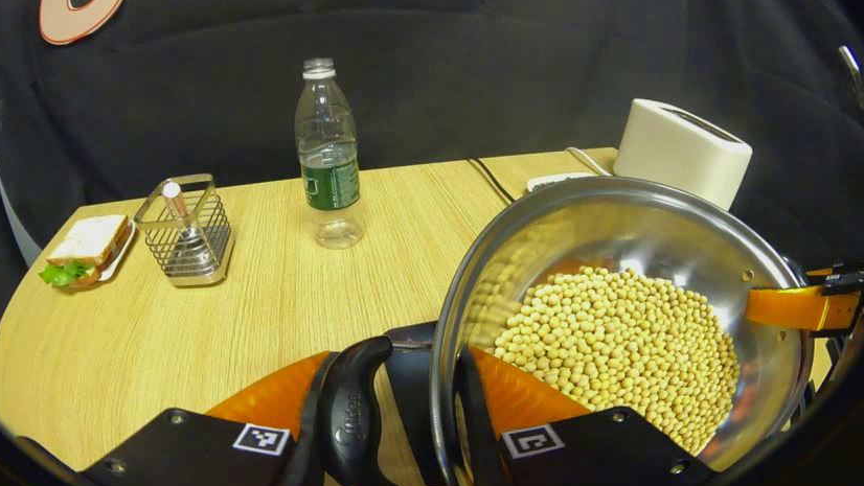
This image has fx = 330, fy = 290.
Suppose someone stood far beyond both objects, looking straight back toward the camera. Which would be farther from them, the plastic bottle seen at x=323, y=118 or the black side handle seen at x=350, y=413? Answer: the black side handle
If an editor dragged the two together until they overlapped, respecting occlusion by depth, which of the plastic bottle seen at x=323, y=118 or the black side handle seen at x=350, y=413 would get covered? Answer: the plastic bottle
